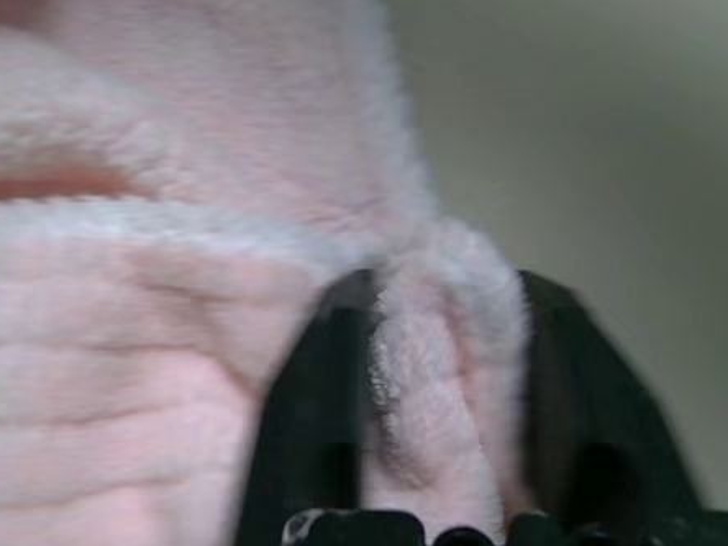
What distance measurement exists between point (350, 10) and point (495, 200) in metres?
0.049

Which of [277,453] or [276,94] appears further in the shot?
[276,94]

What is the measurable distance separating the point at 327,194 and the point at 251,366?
0.034 meters

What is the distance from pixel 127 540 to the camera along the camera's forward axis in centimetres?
10.3

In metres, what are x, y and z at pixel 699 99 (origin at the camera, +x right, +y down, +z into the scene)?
(0.070, -0.036, 0.130)

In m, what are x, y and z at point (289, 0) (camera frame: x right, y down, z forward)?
(-0.015, -0.055, 0.130)

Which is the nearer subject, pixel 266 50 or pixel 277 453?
pixel 277 453

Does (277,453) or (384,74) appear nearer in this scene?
(277,453)

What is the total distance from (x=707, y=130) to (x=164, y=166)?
0.107 meters

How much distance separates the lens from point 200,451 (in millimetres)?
106

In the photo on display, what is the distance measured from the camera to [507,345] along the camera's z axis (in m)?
0.107

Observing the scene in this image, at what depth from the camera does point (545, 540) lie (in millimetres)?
65

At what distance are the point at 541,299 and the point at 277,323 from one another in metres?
0.045

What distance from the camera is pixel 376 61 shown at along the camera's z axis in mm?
130

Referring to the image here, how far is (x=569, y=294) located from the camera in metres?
0.113

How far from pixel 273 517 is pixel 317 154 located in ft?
0.232

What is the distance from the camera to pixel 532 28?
0.137 metres

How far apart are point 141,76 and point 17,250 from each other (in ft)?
0.132

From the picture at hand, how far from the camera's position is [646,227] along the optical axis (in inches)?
4.89

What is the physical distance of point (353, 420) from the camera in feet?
0.280

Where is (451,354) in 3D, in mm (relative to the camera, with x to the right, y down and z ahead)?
(15, 14, 108)
